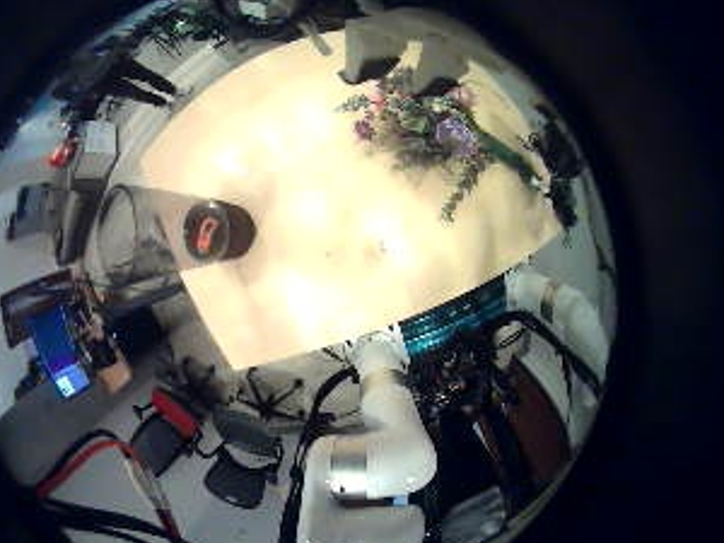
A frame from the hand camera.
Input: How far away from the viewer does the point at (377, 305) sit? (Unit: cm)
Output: Looking through the camera, the point at (377, 305) is about 38 cm away.
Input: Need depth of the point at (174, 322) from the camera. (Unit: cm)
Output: Seen from the camera, the point at (174, 322) lies at a depth of 100 cm.
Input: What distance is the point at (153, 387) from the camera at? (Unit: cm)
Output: The camera sees the point at (153, 387) at a depth of 79 cm.
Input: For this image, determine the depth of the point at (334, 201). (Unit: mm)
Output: From the lens, the point at (334, 201) is about 336 mm away.
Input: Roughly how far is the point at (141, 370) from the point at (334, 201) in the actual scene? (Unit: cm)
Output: A straight line from the point at (141, 370) to the point at (334, 201) would be 255 cm long.
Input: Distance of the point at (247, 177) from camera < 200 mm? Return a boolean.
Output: False
